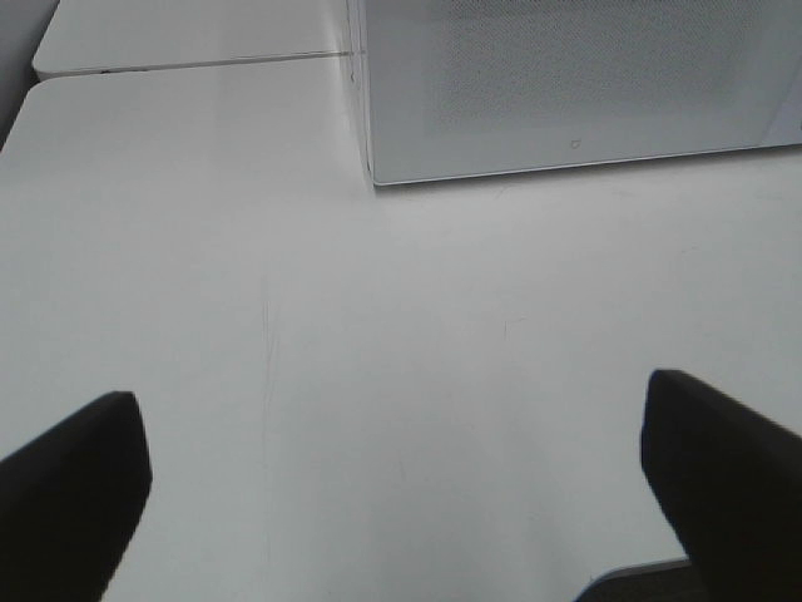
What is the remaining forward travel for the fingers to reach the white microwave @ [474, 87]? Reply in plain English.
Approximately 38 centimetres.

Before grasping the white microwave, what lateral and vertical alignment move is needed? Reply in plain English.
Correction is 6 centimetres right and 4 centimetres up.

